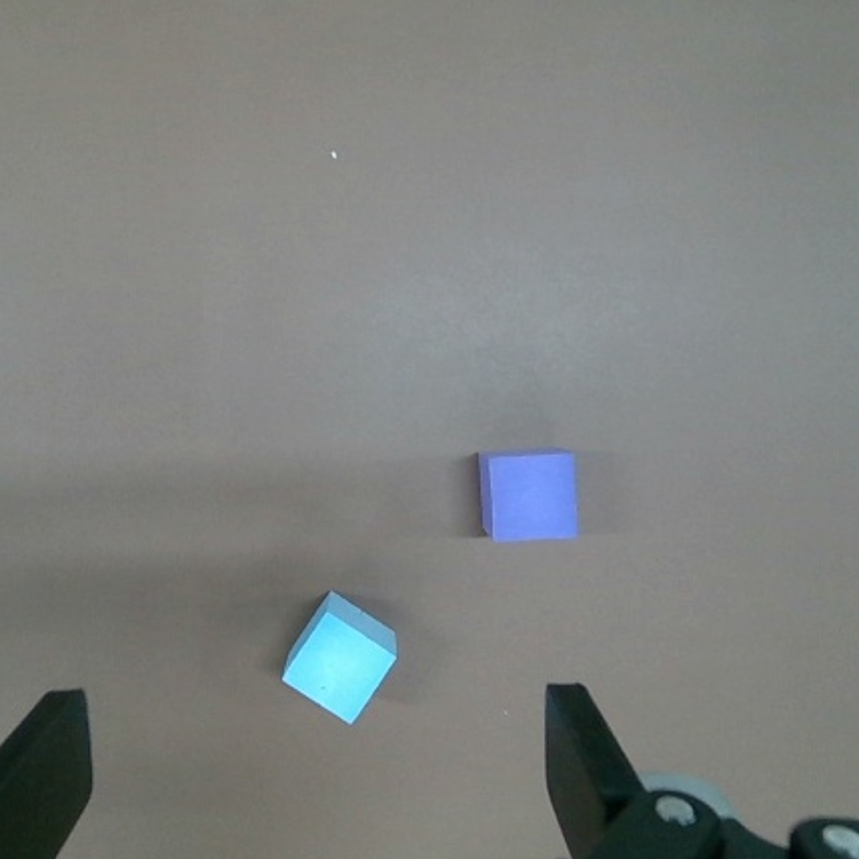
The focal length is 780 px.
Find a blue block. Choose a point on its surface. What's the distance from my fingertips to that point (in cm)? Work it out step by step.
Where the fingertips would meet: pixel (318, 699), depth: about 16.4 cm
Blue block: pixel (339, 663), depth: about 54.5 cm
Ahead = object depth - fingertip depth = 54.5 - 16.4 = 38.1 cm
Right of the fingertips: about -1.0 cm
Down from the fingertips: about 11.4 cm
Total distance = sqrt(ahead^2 + right^2 + down^2) = sqrt(38.1^2 + (-1.0)^2 + 11.4^2) = 39.8 cm
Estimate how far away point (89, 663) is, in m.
0.606
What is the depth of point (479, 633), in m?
0.604
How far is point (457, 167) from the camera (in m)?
0.593
